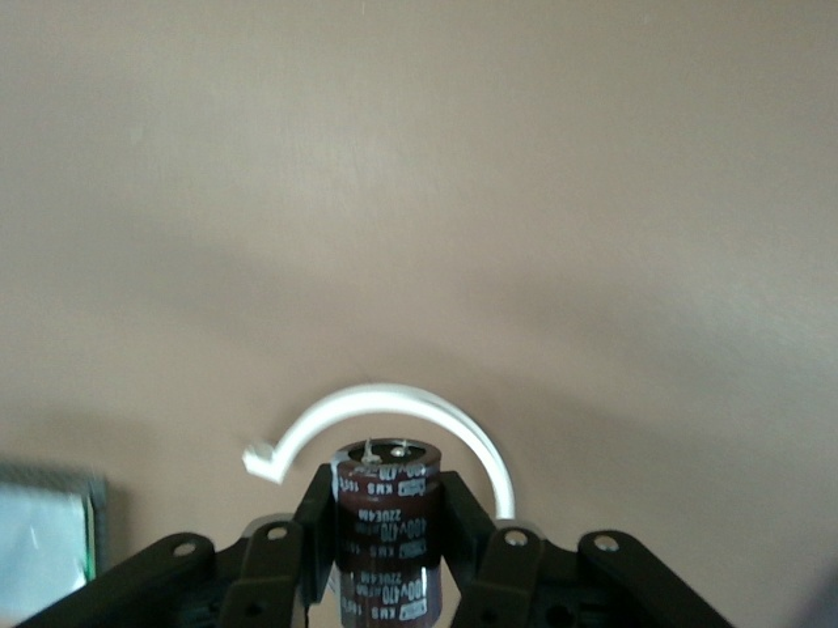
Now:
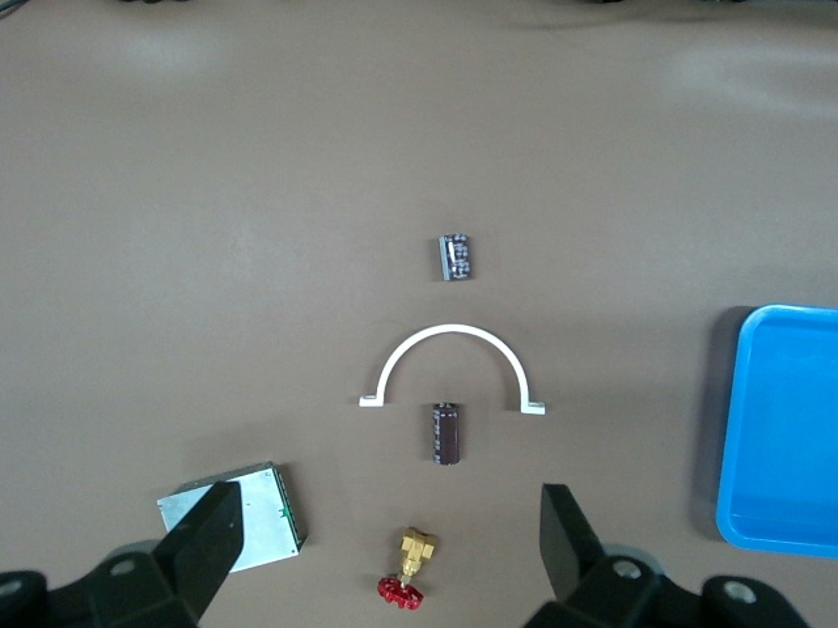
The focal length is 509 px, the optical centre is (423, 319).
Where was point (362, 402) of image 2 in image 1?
[247, 458]
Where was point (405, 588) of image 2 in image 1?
out of view
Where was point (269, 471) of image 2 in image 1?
[79, 503]
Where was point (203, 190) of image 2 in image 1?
[116, 28]
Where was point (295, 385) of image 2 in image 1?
[169, 386]
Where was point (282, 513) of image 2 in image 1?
[80, 566]
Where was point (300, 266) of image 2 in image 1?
[230, 212]
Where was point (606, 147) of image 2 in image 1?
[814, 208]
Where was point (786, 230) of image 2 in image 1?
out of view
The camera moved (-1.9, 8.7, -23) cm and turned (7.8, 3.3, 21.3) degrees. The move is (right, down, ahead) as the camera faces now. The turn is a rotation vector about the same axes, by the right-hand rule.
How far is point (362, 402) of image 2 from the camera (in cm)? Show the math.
Match in image 1: (247, 458)
Lens distortion: small
Without the rotation = (247, 458) rotated by (-7.8, -3.3, -21.3) degrees = (284, 604)
Shift in y = 604 - 402 = 202 px
Pixels from centre = 604 - 319 = 285 px
Depth = (focal length · move down - pixels from centre · move ahead) / shift = (509 · 8.7 - 285 · (-23)) / 202 = (4428.3 - (-6555)) / 202 = 10983.3 / 202 = 54.4 cm
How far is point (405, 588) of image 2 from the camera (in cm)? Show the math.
Match in image 1: out of view, so can't triangulate
Estimated depth ≈ 55.0 cm
